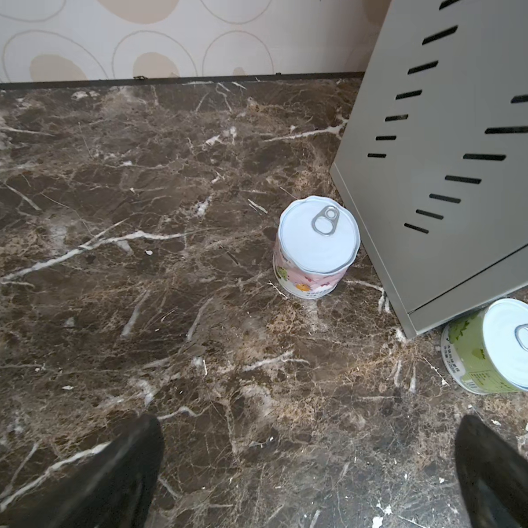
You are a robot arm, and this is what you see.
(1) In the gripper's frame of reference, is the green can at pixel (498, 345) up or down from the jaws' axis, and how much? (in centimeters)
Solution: It's 8.5 cm down.
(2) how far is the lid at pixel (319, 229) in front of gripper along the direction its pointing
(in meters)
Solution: Looks like 0.188 m.
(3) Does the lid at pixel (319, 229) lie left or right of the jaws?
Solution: Going by the photo, right.
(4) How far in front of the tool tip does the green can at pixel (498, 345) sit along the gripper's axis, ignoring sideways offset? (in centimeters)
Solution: It's 13.4 cm.
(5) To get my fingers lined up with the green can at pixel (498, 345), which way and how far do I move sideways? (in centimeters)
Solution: 16.5 cm right, roughly.
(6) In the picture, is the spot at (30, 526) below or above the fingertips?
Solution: The spot at (30, 526) appears below the fingertips in the picture.
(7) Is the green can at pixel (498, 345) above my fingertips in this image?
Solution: Yes.
